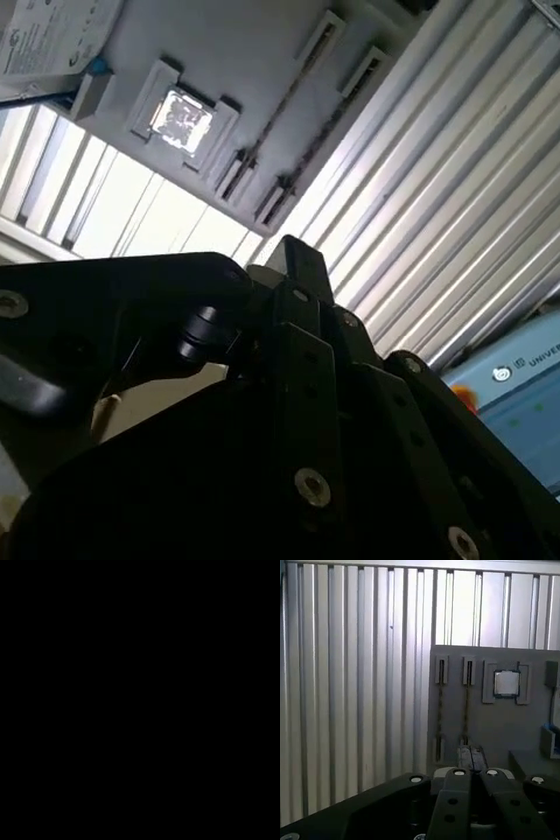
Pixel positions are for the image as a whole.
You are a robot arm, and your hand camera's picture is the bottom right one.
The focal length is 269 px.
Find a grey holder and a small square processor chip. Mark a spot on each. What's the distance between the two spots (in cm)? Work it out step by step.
Grey holder: at (503, 731), depth ≈ 37.5 cm
Small square processor chip: at (506, 683), depth ≈ 35.7 cm
Difference across the image ≈ 6.8 cm
Depth difference = 37.5 − 35.7 = 1.8 cm
Total distance = √(difference across the image² + depth difference²) = √(6.8² + 1.8²) = 7.0 cm
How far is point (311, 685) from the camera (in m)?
0.370
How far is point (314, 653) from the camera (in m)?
0.366
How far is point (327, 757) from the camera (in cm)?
38.2
